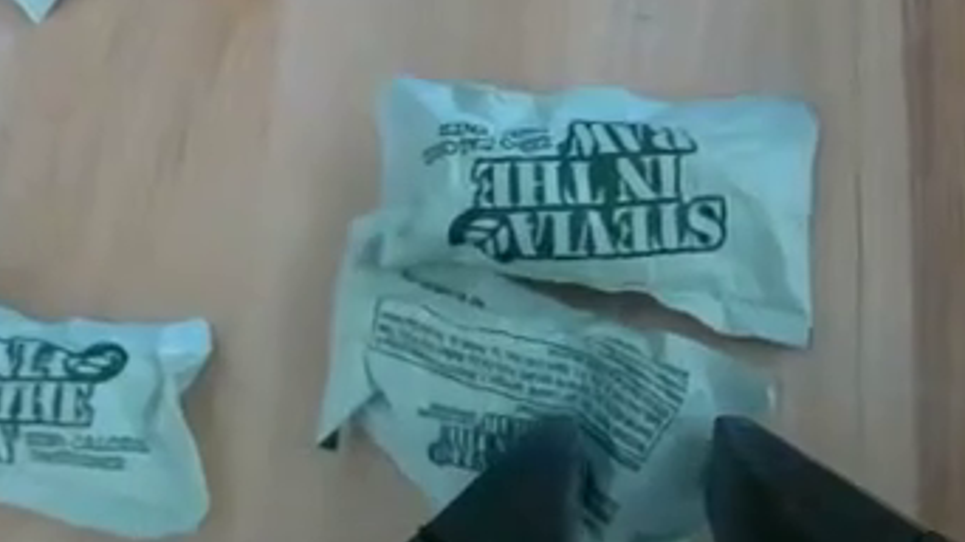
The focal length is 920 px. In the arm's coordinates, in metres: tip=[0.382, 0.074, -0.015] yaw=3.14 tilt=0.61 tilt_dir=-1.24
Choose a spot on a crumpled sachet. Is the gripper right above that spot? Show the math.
Crumpled sachet: pixel (531, 385)
Going straight down, the gripper lands at: (665, 469)
Error right in the image ≈ -0.014 m
Error up in the image ≈ 0.009 m
Image right, in the arm's axes = (cos(yaw), sin(yaw)) = (cos(3.14), sin(3.14)) = (-1.000, 0.002)
Image up, in the arm's axes = (-sin(yaw), cos(yaw)) = (-0.002, -1.000)
Move = error right * image right + error up * image up = -0.014 * (-1.000, 0.002) + 0.009 * (-0.002, -1.000) = (0.014, -0.009) m
Goal = tip + move = (0.382, 0.074) + (0.014, -0.009) = (0.396, 0.065) m
Distance to move = sqrt(0.014^2 + (-0.009)^2) = 0.017 m
Lined up (within 0.02 m)? 0.017 < 0.02, so yes
